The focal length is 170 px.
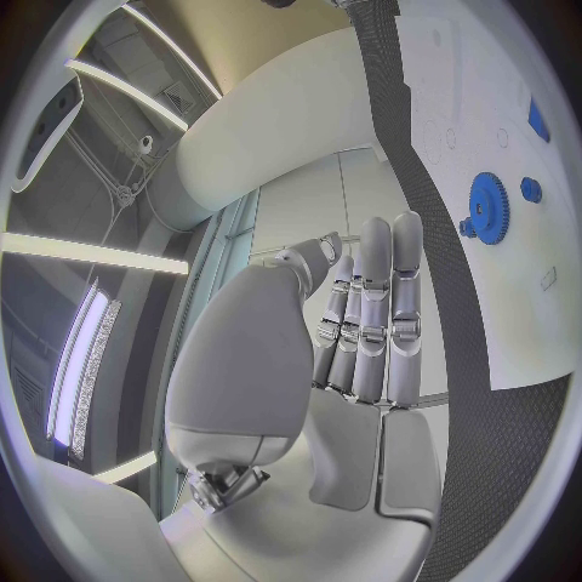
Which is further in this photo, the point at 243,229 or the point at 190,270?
the point at 243,229

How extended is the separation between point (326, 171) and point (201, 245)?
1500mm

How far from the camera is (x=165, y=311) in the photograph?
49.17 inches

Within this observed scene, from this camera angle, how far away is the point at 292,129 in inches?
38.29

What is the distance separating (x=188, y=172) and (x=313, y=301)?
1.383m

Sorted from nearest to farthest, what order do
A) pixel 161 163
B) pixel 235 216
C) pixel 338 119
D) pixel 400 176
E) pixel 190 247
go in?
1. pixel 400 176
2. pixel 338 119
3. pixel 161 163
4. pixel 190 247
5. pixel 235 216

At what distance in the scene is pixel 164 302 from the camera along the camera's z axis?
1.292 meters

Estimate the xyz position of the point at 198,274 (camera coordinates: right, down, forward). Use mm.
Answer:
(-1052, -158, 1632)

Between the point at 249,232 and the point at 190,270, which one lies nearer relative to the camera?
the point at 190,270

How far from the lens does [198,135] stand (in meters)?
0.955

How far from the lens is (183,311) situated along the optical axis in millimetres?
1312

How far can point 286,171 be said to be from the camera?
4.437 feet

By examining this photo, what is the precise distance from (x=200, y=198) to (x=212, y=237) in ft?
1.947

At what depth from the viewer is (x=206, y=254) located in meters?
1.787

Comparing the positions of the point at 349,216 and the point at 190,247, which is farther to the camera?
the point at 190,247

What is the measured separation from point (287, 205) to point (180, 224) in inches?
50.09

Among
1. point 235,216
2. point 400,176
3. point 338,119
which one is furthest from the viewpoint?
point 235,216

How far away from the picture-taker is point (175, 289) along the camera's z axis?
135.7 centimetres

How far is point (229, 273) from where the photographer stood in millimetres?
1809

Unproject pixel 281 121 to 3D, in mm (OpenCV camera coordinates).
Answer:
(-85, -962, 926)

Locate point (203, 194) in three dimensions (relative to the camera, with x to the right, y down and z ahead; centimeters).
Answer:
(-88.4, -76.3, 135.8)

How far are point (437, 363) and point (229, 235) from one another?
238.5 cm

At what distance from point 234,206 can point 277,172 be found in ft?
4.156
